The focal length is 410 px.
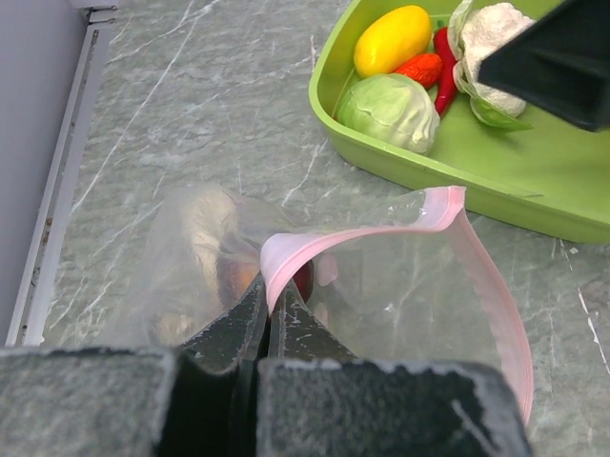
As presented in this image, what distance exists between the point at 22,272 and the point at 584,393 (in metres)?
0.55

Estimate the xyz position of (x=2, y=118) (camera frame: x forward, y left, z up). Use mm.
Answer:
(437, 330, 120)

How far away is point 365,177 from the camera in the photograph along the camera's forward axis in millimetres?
444

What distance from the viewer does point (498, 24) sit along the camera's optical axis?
0.39 m

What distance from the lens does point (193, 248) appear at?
39.3 cm

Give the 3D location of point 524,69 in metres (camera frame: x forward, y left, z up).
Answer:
(0.218, -0.116, 0.084)

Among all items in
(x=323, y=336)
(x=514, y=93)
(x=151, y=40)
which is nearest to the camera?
(x=323, y=336)

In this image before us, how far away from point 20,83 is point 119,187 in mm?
180

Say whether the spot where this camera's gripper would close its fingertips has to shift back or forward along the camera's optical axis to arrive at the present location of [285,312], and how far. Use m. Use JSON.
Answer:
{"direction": "back", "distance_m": 0.048}

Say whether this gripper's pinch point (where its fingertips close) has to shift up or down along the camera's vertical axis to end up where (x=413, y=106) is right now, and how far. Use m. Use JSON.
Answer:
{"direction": "up", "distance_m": 0.128}

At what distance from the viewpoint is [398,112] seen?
36.7cm

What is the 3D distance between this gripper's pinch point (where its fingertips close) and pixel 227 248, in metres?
0.25

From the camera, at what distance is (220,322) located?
0.10 meters

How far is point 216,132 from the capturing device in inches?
18.94

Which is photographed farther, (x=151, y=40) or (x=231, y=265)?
(x=151, y=40)

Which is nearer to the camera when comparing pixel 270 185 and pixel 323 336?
pixel 323 336

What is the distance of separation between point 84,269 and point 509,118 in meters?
0.46

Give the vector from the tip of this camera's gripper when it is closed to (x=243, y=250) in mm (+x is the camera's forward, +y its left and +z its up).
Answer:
(234, 47, -2)

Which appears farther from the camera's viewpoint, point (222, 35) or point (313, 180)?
point (222, 35)

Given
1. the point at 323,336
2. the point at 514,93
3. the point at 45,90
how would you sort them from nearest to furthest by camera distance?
the point at 323,336
the point at 514,93
the point at 45,90

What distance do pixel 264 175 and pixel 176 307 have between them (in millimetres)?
168

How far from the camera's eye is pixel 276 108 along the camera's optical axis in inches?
19.43

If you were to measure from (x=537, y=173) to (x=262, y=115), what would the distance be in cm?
30.8

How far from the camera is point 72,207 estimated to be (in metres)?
0.45

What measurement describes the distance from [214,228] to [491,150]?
1.002 feet

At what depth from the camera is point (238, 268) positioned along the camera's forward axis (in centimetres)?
37.4

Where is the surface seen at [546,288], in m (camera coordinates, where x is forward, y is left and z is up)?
(0.383, -0.223, -0.055)
